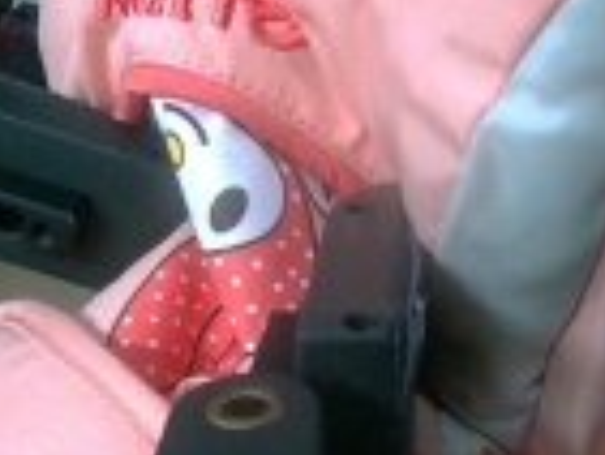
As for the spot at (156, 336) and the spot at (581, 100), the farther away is the spot at (156, 336).
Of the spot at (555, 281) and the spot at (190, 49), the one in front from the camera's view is the spot at (555, 281).
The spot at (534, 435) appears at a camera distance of 91 mm.
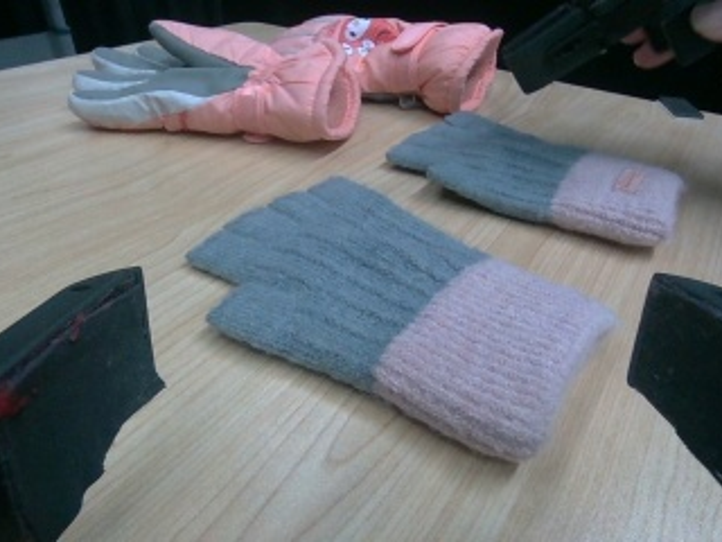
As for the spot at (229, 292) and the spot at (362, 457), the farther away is the spot at (229, 292).
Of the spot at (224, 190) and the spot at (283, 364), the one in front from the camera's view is the spot at (283, 364).
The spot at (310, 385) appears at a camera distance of 163 mm.
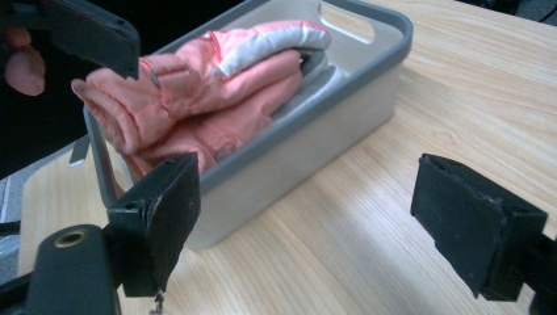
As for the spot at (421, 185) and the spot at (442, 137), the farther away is the spot at (442, 137).
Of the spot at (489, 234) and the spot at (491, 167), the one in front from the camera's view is the spot at (489, 234).
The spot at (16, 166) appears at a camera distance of 1130 mm.
